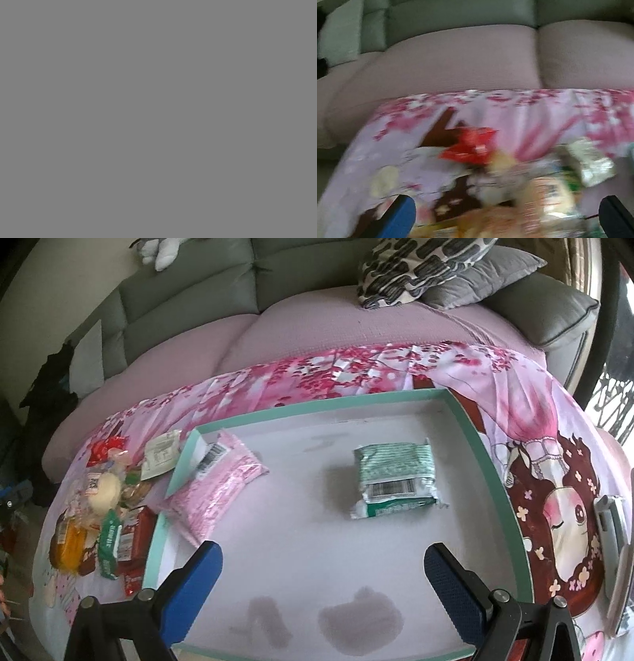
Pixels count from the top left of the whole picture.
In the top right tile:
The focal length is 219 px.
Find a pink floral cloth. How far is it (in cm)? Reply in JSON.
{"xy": [595, 111], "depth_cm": 38.6}
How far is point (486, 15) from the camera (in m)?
0.88
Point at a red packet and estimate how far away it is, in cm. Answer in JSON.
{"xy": [471, 146], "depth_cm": 29.4}
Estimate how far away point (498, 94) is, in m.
0.46
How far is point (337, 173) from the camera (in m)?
0.33
